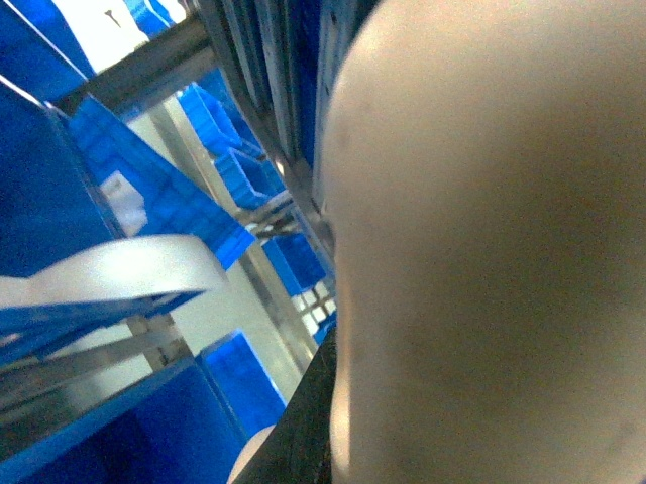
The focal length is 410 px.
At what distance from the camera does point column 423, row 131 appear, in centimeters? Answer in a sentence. The range from the camera to point column 423, row 131 is 4.7 cm.
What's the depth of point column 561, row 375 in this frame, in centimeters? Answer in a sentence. Point column 561, row 375 lies at roughly 4.7 cm from the camera.
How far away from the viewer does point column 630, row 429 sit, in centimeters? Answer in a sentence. In this image, the depth of point column 630, row 429 is roughly 4.9 cm.
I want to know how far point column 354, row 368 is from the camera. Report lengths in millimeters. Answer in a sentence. Along the camera's viewing axis, point column 354, row 368 is 65 mm out.
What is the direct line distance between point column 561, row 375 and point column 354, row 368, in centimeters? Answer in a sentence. A straight line from point column 561, row 375 to point column 354, row 368 would be 2.9 cm long.
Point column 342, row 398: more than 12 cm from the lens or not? no
